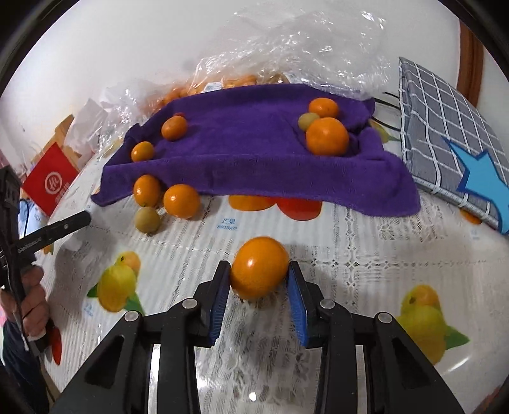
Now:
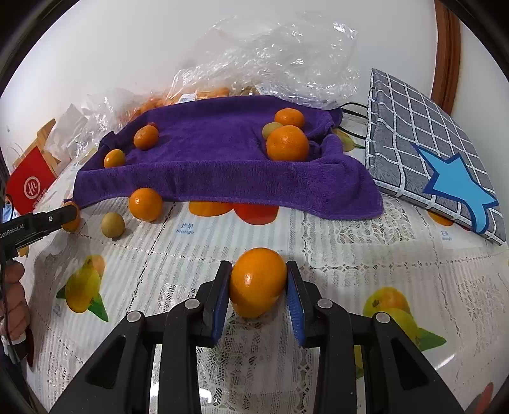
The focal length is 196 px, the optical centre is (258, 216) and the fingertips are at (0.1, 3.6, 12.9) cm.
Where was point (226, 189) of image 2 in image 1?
[268, 183]
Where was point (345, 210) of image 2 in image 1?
[385, 207]
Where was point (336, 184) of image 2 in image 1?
[377, 180]
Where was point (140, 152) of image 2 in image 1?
[168, 143]
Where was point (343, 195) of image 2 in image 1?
[384, 191]
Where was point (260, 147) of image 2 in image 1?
[297, 139]
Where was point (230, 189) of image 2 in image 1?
[271, 183]
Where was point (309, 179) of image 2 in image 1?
[351, 174]
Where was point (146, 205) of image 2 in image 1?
[182, 202]
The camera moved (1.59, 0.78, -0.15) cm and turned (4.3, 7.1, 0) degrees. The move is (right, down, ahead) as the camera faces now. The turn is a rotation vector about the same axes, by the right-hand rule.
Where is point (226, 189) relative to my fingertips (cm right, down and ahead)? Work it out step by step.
In image 1: (268, 183)
Lens distortion: small
Without the rotation = (268, 183) rotated by (-4.3, -7.1, 0) degrees = (244, 198)
Disparity in x = 244 − 226 = 18 px
Pixels from centre = 244 − 258 = -14 px
Depth = (focal length × move right − pixels from centre × move ahead) ÷ disparity = (196 × 1.59 − (-14) × (-0.15)) ÷ 18 = (311.64 − 2.1) ÷ 18 = 309.54 ÷ 18 = 17.2 cm
Right of the camera = (x − centre x) × depth ÷ focal length = (226 − 258) × 17.2 ÷ 196 = -2.8 cm
Down from the camera = (y − centre y) × depth ÷ focal length = (189 − 216) × 17.2 ÷ 196 = -2.4 cm
Offset = (right, down, depth) − fingertips = (-2.8, -2.4, 17.2) − (0.1, 3.6, 12.9) = (-2.9, -6.0, 4.3) cm
Between the fingers? no
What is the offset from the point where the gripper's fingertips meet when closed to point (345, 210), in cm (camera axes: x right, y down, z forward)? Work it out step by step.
In image 1: (385, 207)
Lens distortion: too large to triangulate
Depth by eye ≈ 14.8 cm
Right of the camera ≈ 7.0 cm
Down from the camera ≈ -0.5 cm
Offset = (right, down, depth) − fingertips = (7.0, -0.5, 14.8) − (0.1, 3.6, 12.9) = (6.9, -4.1, 1.9) cm
Between the fingers? no
